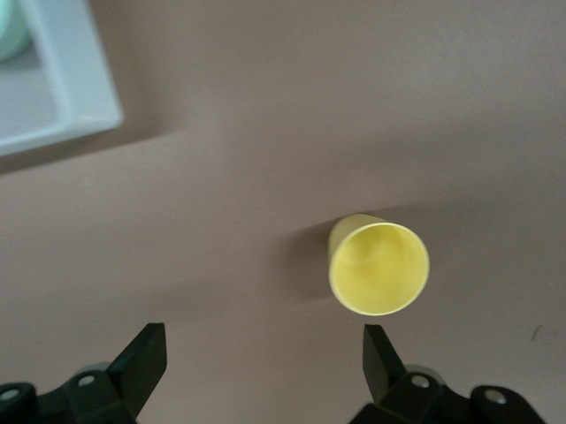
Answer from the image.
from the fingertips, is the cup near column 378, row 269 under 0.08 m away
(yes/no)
No.

